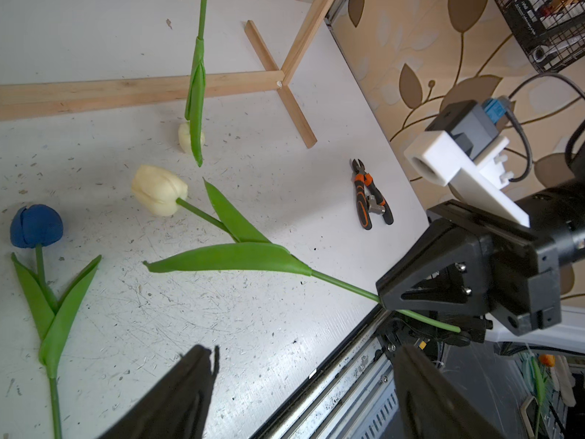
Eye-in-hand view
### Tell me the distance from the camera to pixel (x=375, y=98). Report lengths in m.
0.736

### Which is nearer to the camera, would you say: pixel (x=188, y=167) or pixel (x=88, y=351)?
pixel (x=88, y=351)

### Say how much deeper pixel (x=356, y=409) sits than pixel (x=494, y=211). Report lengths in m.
0.210

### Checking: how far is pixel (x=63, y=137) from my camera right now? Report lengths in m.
0.318

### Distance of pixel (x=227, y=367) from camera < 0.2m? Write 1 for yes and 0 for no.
0

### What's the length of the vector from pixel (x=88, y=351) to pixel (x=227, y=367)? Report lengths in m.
0.151

